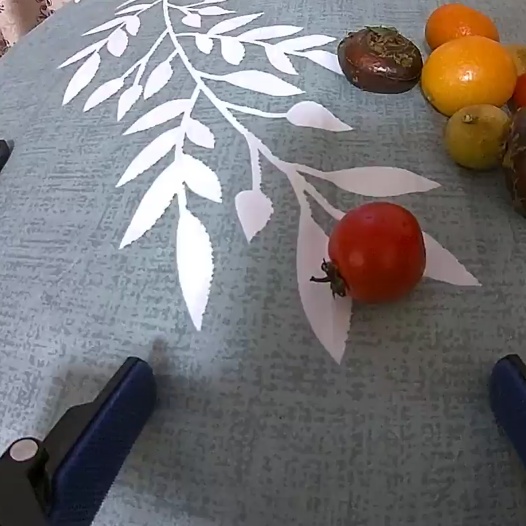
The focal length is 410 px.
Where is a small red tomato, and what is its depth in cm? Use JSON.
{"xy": [374, 262], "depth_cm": 11.1}
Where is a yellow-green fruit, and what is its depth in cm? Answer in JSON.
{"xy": [475, 135], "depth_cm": 14.2}
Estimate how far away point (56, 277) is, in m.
0.130
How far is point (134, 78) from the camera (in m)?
0.205
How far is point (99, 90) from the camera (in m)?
0.201
